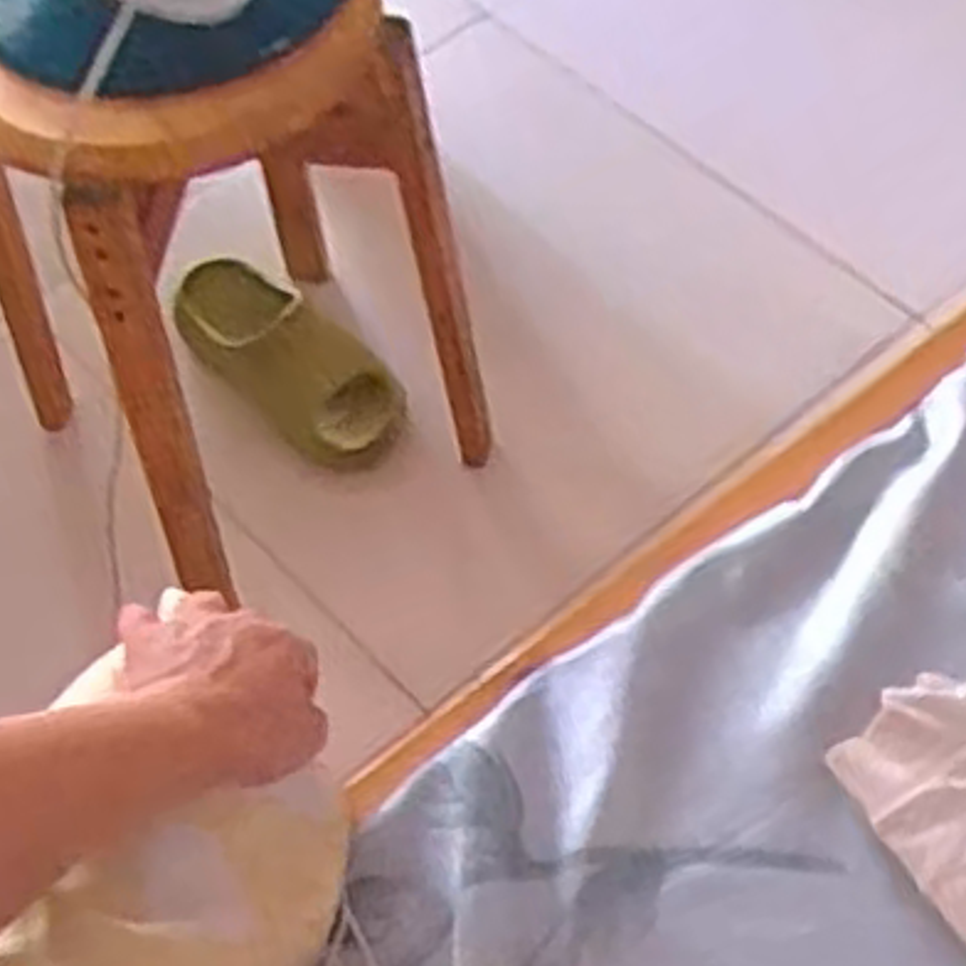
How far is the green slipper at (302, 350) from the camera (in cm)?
130.7
